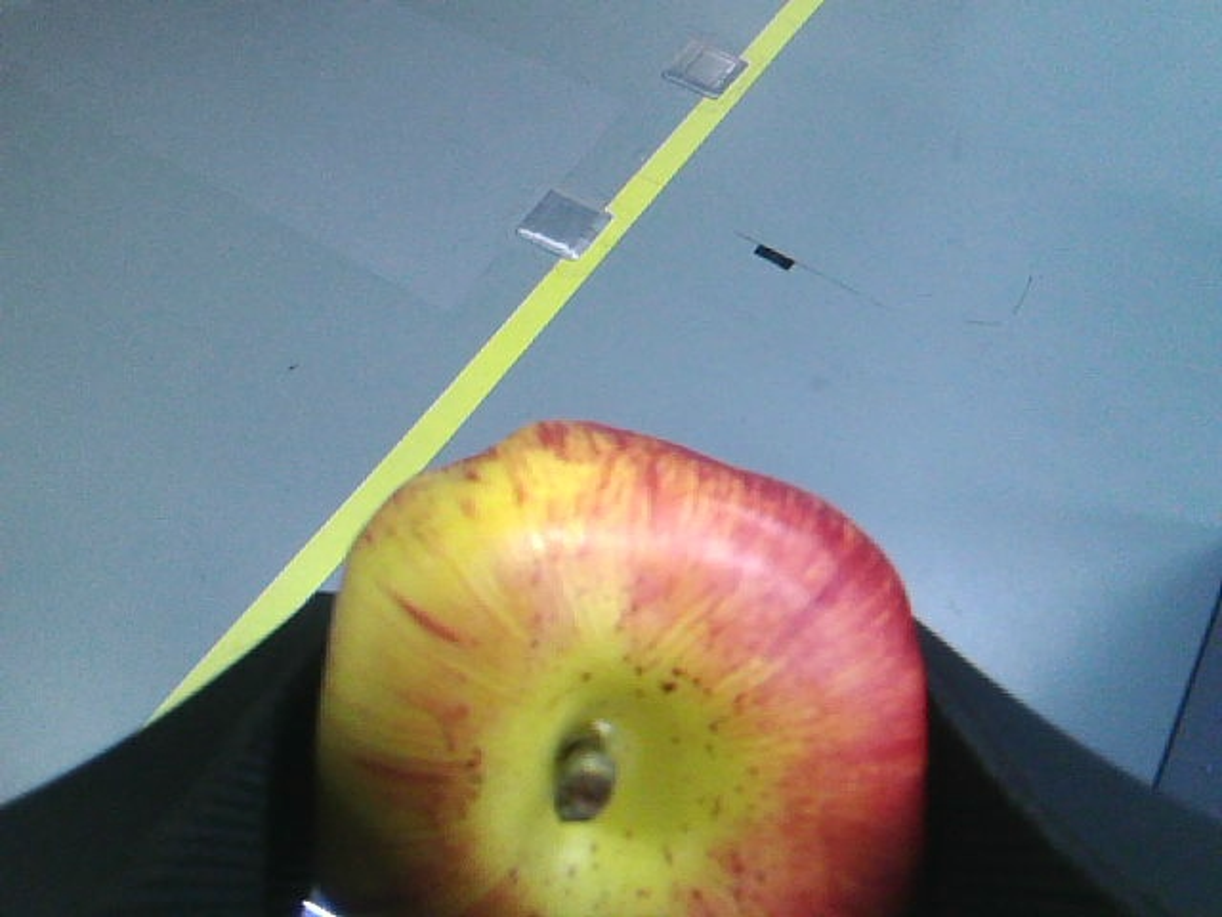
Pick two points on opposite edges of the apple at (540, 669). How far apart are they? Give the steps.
Actual size ≈ 6.0 cm
Endpoints: (325, 669), (923, 669)
Size in pixels = 923 - 325 = 598 px
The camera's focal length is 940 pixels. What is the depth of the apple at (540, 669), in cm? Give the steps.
Depth = focal length × actual size / size in pixels = 940 × 6.0 / 598 = 9.4 cm
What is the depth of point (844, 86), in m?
1.690
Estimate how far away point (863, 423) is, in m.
1.314
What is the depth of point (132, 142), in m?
1.627
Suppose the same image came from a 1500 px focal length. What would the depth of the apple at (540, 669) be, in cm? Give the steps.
Depth = focal length × actual size / size in pixels = 1500 × 6.0 / 598 = 15.1 cm
